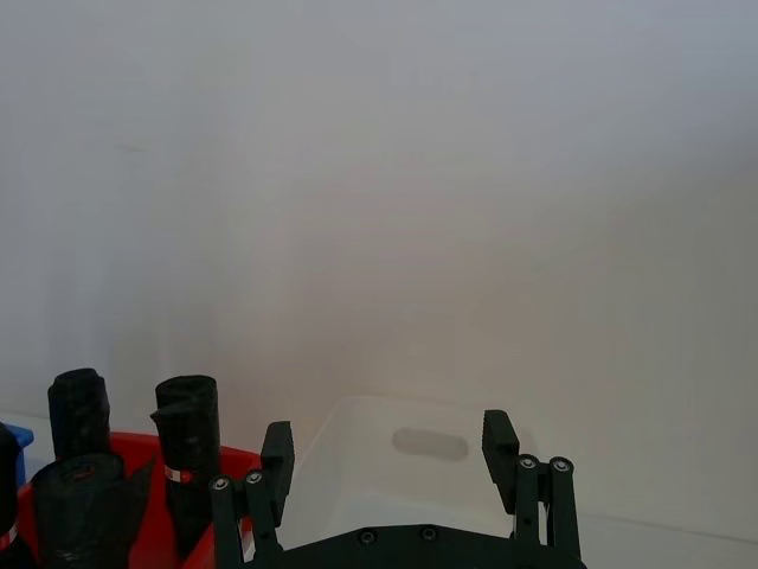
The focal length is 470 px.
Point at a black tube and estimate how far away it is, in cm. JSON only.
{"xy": [185, 417], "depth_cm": 36.7}
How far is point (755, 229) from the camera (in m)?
0.416
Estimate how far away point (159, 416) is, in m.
0.364
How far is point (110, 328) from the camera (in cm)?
55.9
